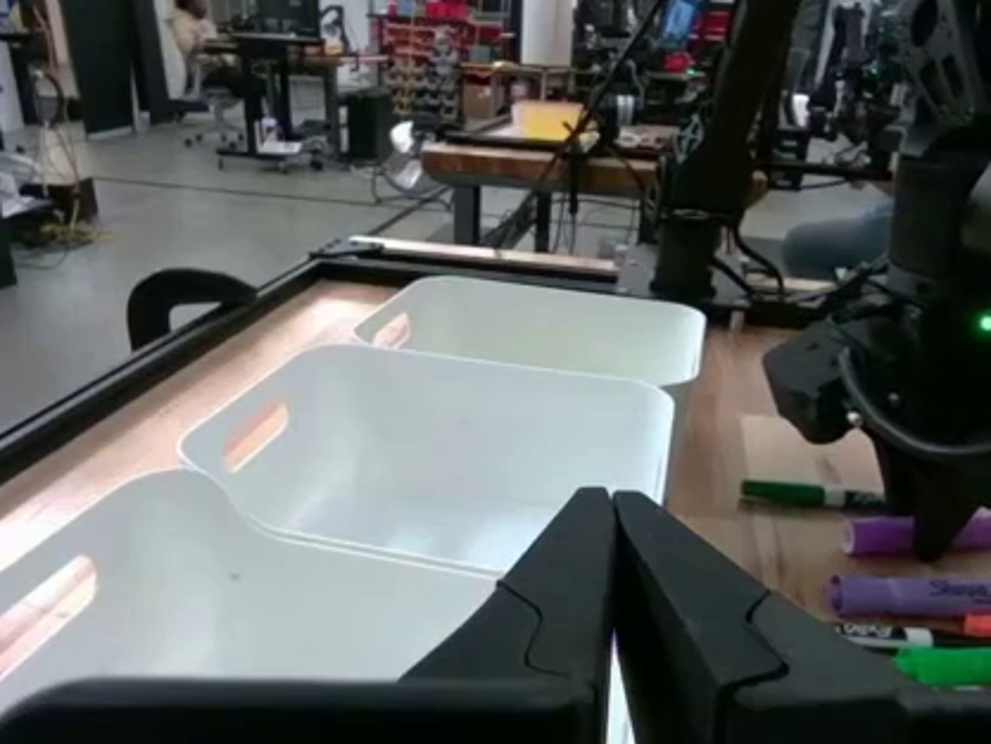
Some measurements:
If the goal is to close the gap to the red marker at [985, 626], should the gripper travel up or down in the image?
Answer:
down
Is the red marker at [985, 626] currently positioned right of the claw? Return a boolean.
Answer:
true
Quick one: left or right to line the gripper up with the green marker at [942, 666]?
Answer:
right
